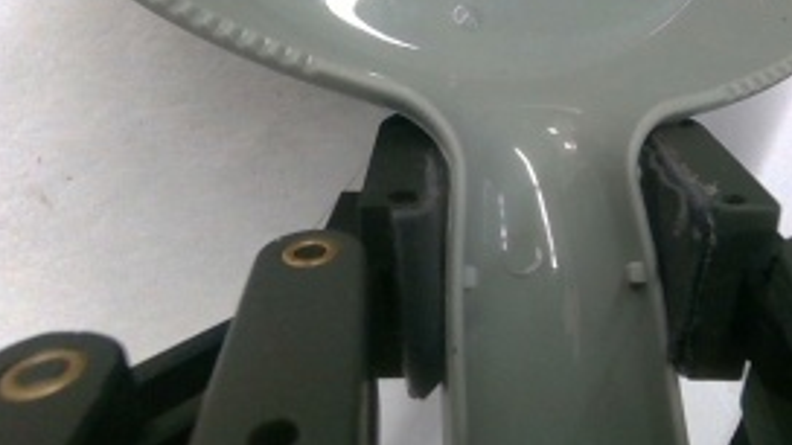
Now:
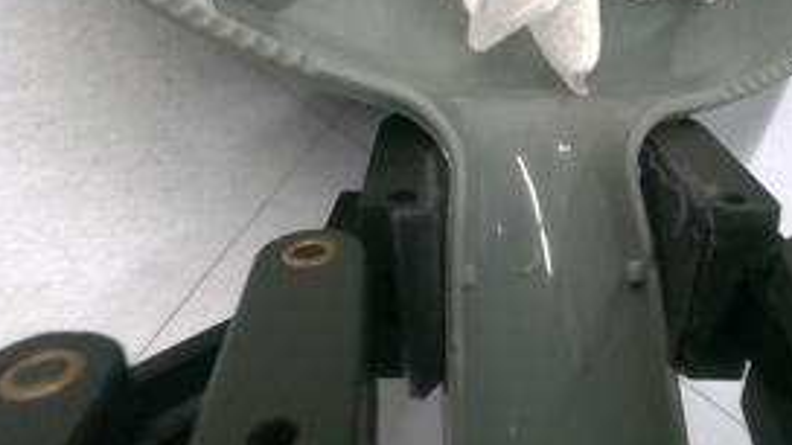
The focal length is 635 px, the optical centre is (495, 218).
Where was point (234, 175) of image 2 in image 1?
[333, 153]
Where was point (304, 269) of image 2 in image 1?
on the gripper
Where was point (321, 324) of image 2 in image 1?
on the gripper
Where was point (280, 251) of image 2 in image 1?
on the gripper
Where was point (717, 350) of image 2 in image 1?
on the gripper
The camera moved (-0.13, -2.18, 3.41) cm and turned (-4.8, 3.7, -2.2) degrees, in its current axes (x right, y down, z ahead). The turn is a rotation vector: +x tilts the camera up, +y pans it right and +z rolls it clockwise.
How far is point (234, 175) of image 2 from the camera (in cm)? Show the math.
Match in image 1: (333, 153)
Lens distortion: small
Corrected for the turn = (333, 153) rotated by (4.8, -3.7, 2.2) degrees = (290, 90)
Disparity in y = 90 - 175 = -85 px
Pixels from centre = 90 - 218 = -128 px
Depth = (focal length * move down - pixels from centre * move ahead) / disparity = (635 * (-2.18) - (-128) * 3.41) / (-85) = (-1384.3 - (-436.48)) / (-85) = -947.82 / (-85) = 11.2 cm
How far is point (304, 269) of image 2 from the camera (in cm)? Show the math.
Match in image 1: it moves with the camera, so can't triangulate
Depth by eye ≈ 7.3 cm
